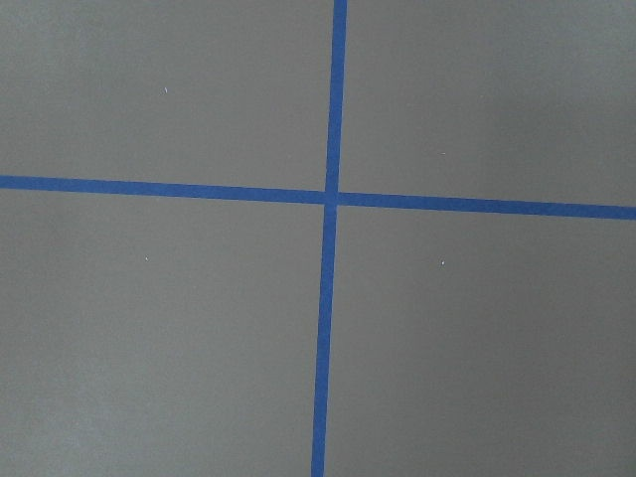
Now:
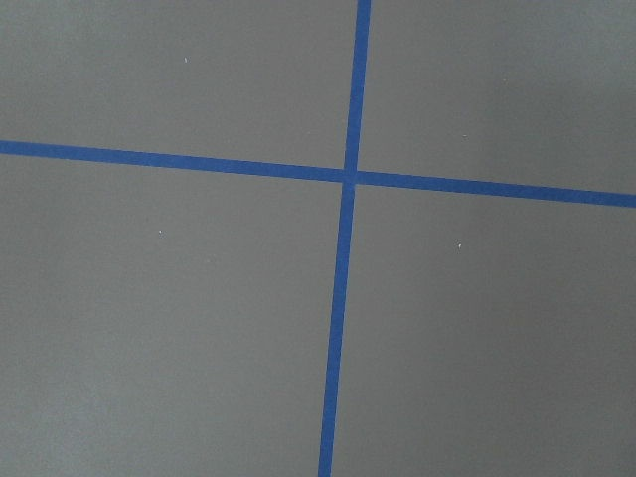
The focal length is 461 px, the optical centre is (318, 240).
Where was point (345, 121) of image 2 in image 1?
[324, 144]
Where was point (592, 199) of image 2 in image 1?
[573, 212]
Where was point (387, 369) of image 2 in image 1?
[374, 386]
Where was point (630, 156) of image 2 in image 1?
[610, 168]
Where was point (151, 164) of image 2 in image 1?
[136, 192]
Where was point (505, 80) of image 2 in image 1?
[481, 98]
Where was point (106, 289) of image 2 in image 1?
[96, 316]
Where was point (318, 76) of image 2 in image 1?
[296, 100]
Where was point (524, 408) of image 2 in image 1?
[512, 422]
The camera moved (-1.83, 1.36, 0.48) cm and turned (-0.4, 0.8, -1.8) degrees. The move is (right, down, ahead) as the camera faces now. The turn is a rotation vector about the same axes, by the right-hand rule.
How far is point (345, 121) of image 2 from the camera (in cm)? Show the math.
Match in image 1: (324, 144)
Lens distortion: small
Without the rotation = (324, 144) rotated by (0.4, -0.8, 1.8) degrees = (321, 141)
Parallax in x = 321 - 345 = -24 px
Pixels from centre = 321 - 318 = 3 px
Depth = (focal length * move right - pixels from centre * move ahead) / parallax = (461 * (-1.83) - 3 * 0.48) / (-24) = (-843.63 - 1.44) / (-24) = -845.07 / (-24) = 35.2 cm
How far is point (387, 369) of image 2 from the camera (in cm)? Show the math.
Match in image 1: (374, 386)
Lens distortion: small
Without the rotation = (374, 386) rotated by (0.4, -0.8, 1.8) degrees = (363, 384)
Parallax in x = 363 - 387 = -24 px
Pixels from centre = 363 - 318 = 45 px
Depth = (focal length * move right - pixels from centre * move ahead) / parallax = (461 * (-1.83) - 45 * 0.48) / (-24) = (-843.63 - 21.6) / (-24) = -865.23 / (-24) = 36.1 cm
